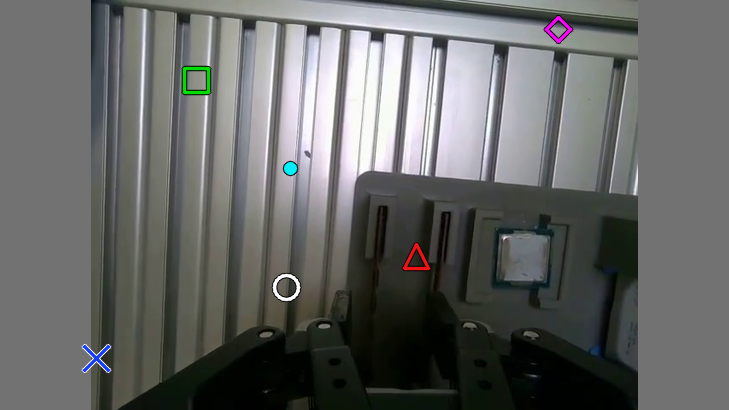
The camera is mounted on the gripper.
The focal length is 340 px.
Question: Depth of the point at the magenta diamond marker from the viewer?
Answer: 21.0 centimeters.

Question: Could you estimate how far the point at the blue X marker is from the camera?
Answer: 22.2 centimeters.

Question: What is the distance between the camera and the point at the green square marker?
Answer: 20.8 centimeters.

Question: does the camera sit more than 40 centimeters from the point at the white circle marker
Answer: No.

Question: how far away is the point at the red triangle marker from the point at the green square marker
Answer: 17.6 centimeters.

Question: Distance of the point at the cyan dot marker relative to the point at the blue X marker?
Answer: 18.1 centimeters.

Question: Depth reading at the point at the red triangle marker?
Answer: 21.2 centimeters.

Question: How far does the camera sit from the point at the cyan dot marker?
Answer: 21.5 centimeters.

